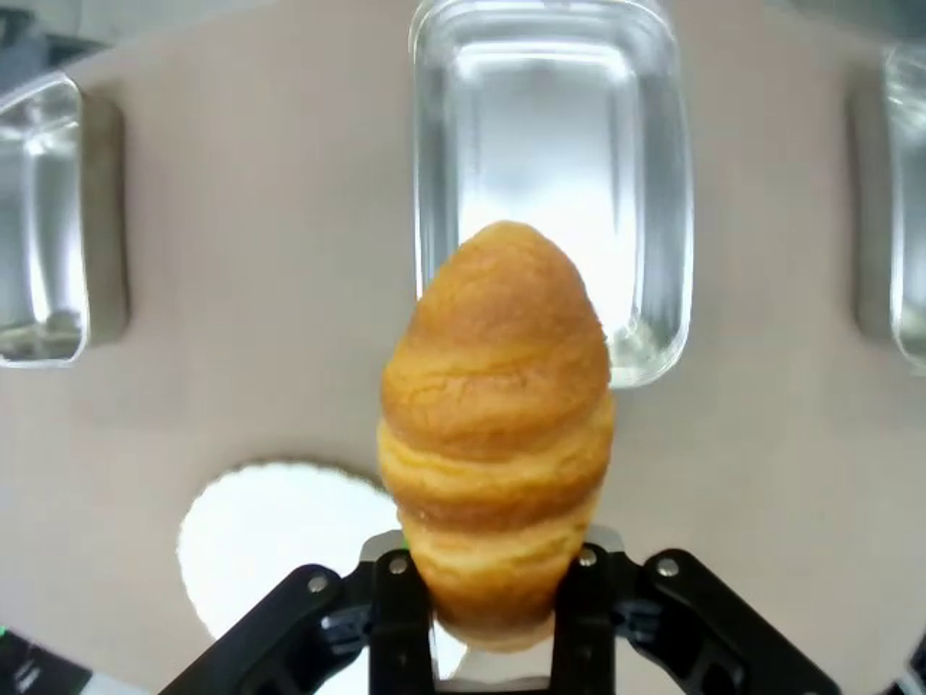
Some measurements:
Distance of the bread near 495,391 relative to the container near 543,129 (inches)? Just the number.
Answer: 8.9
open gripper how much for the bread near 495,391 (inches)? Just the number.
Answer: 1.8
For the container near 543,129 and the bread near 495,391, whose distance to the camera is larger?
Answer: container
